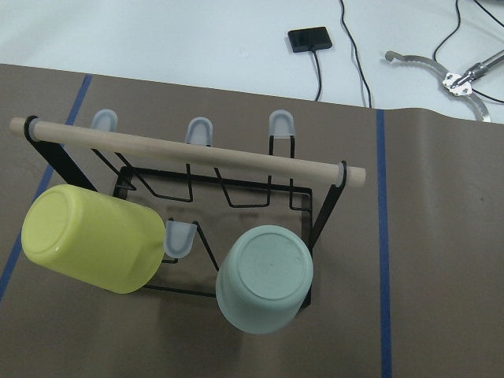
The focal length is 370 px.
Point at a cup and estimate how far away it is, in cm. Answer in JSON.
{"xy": [264, 276], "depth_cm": 24.3}
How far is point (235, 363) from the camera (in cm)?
35.7
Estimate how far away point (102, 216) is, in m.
0.261
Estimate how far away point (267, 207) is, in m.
0.430
